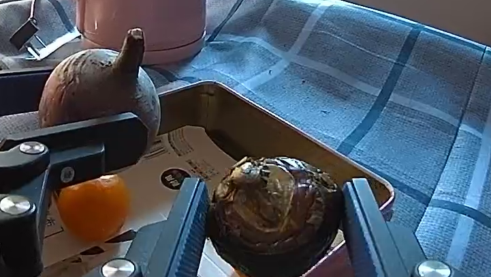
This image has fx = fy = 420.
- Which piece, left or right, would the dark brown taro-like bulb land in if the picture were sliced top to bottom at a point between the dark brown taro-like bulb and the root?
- right
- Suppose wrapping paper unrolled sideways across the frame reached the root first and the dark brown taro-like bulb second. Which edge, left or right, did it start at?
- left
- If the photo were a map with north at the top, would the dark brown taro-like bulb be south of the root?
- yes
